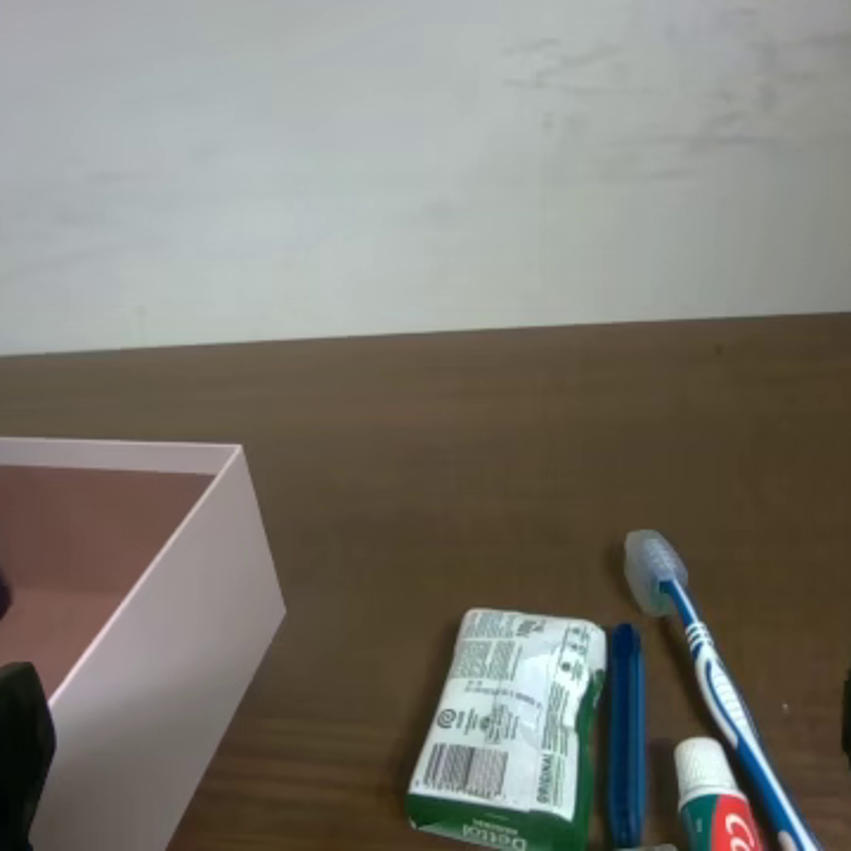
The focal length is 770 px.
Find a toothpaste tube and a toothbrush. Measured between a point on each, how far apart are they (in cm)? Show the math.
Toothpaste tube: at (715, 804), depth ~ 22.9 cm
Toothbrush: at (651, 568), depth ~ 32.7 cm
Gap across the image ~ 5.4 cm
Depth gap = 32.7 - 22.9 = 9.8 cm
Straight-line distance = sqrt(gap across the image**2 + depth gap**2) = sqrt(5.4**2 + 9.8**2) = 11.2 cm
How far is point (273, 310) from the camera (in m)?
0.643
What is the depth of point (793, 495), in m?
0.395
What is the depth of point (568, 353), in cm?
57.3
